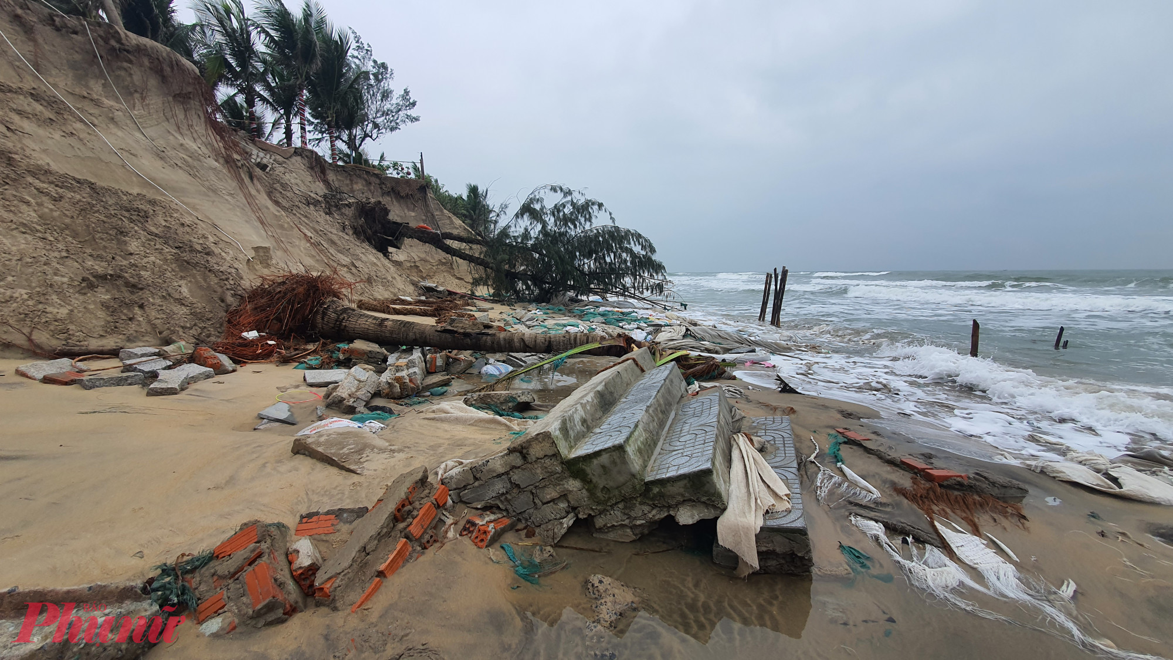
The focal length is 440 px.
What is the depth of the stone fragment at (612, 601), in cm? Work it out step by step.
Edge pixels: (590, 576), (622, 614)
Real size ~ 22.4 cm
Size in pixels = sqrt((622 - 590)**2 + (614 - 576)**2) = 50 px
Depth = focal length * real size / size in pixels = 440 * 22.4 / 50 = 197.1 cm
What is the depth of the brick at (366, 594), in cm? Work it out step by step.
Edge pixels: (381, 578), (352, 612)
Real size ~ 18.3 cm
Size in pixels = sqrt((381 - 352)**2 + (612 - 578)**2) = 45 px
Depth = focal length * real size / size in pixels = 440 * 18.3 / 45 = 178.9 cm
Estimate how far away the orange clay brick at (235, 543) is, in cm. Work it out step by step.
Edge pixels: (213, 555), (257, 530)
Real size ~ 21.1 cm
Size in pixels = sqrt((257 - 213)**2 + (555 - 530)**2) = 51 px
Depth = focal length * real size / size in pixels = 440 * 21.1 / 51 = 182.0 cm
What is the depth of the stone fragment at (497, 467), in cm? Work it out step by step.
Edge pixels: (473, 474), (521, 455)
Real size ~ 27.7 cm
Size in pixels = sqrt((521 - 473)**2 + (474 - 455)**2) = 52 px
Depth = focal length * real size / size in pixels = 440 * 27.7 / 52 = 234.4 cm
